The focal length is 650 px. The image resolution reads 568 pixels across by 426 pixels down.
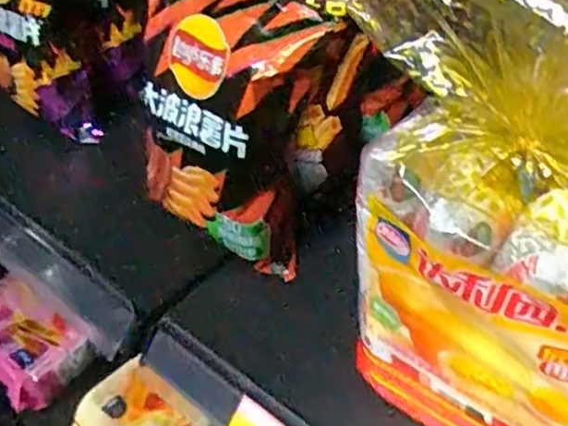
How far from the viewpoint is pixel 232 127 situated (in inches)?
17.66

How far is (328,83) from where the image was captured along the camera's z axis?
0.506 meters

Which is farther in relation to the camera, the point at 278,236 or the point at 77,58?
the point at 77,58

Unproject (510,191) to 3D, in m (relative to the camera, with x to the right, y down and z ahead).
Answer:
(0.105, -0.010, 0.306)

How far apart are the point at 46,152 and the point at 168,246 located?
0.209 m

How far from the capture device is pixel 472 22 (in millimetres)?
261

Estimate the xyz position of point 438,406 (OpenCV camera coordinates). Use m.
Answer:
(0.090, 0.112, 0.387)

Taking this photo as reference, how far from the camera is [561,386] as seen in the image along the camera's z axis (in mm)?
306

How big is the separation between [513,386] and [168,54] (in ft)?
1.063

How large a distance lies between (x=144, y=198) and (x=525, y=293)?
1.965 ft

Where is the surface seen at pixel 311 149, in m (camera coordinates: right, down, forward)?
(0.022, -0.052, 0.526)

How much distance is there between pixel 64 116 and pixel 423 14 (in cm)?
50.3

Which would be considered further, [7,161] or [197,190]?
[7,161]

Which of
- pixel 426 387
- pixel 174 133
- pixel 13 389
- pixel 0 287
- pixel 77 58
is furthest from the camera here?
pixel 0 287

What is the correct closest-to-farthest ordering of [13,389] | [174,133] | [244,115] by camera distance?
[244,115] < [174,133] < [13,389]

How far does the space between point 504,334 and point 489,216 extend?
0.056 m

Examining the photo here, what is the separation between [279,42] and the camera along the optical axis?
42.2cm

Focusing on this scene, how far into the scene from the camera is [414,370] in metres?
0.387

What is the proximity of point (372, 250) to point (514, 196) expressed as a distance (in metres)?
0.081

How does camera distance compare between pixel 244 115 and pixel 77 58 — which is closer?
pixel 244 115

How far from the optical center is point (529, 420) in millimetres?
335

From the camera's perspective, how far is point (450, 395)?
0.373m

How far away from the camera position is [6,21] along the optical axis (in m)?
0.636
